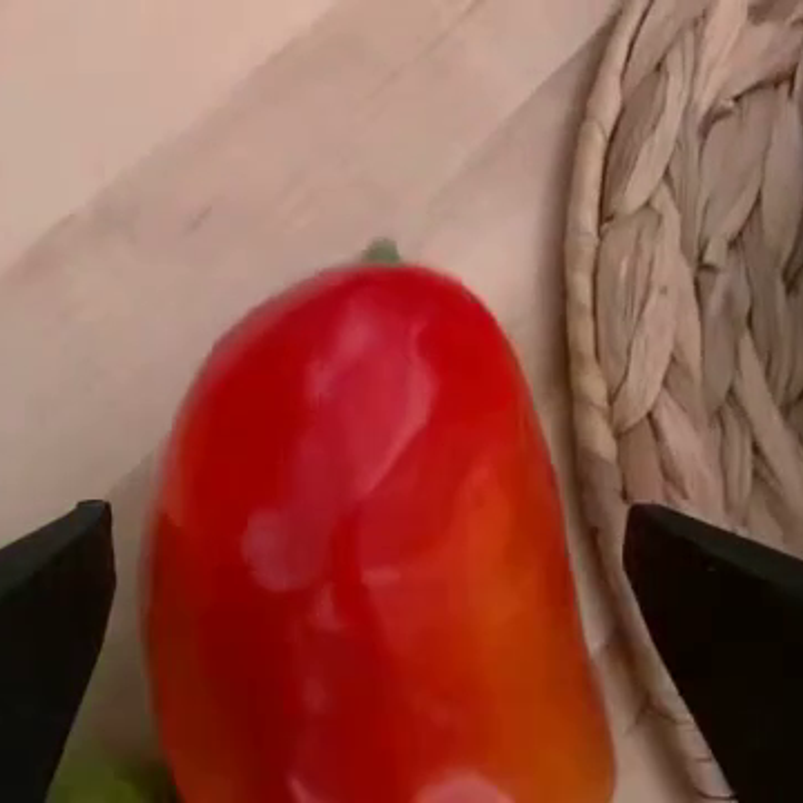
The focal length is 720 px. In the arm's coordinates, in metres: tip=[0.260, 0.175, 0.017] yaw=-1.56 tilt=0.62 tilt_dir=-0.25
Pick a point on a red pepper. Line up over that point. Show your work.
Red pepper: pixel (371, 676)
Where the gripper would land: (384, 526)
Offset right in the image ≈ -0.008 m
Offset up in the image ≈ -0.018 m
Image right, in the arm's axes = (cos(yaw), sin(yaw)) = (cos(-1.56), sin(-1.56)) = (0.011, -1.000)
Image up, in the arm's axes = (-sin(yaw), cos(yaw)) = (1.000, 0.011)
Move = offset right · image right + offset up · image up = -0.008 · (0.011, -1.000) + (-0.018) · (1.000, 0.011) = (-0.018, 0.008) m
New position = tip + move = (0.260, 0.175) + (-0.018, 0.008) = (0.242, 0.183) m
Length of the move = √((-0.018)² + 0.008²) = 0.01970 m
Lined up to begin with (within 0.02 m)? 0.01970 < 0.02, so yes
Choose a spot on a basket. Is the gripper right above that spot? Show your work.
Basket: pixel (801, 213)
Where the gripper would land: (384, 526)
Offset right in the image ≈ 0.103 m
Offset up in the image ≈ 0.073 m
Image right, in the arm's axes = (cos(yaw), sin(yaw)) = (cos(-1.56), sin(-1.56)) = (0.011, -1.000)
Image up, in the arm's axes = (-sin(yaw), cos(yaw)) = (1.000, 0.011)
Move = offset right · image right + offset up · image up = 0.103 · (0.011, -1.000) + 0.073 · (1.000, 0.011) = (0.074, -0.102) m
New position = tip + move = (0.260, 0.175) + (0.074, -0.102) = (0.334, 0.073) m
Length of the move = √(0.074² + (-0.102)²) = 0.126 m
Lined up (within 0.02 m)? 0.126 ≥ 0.02, so no
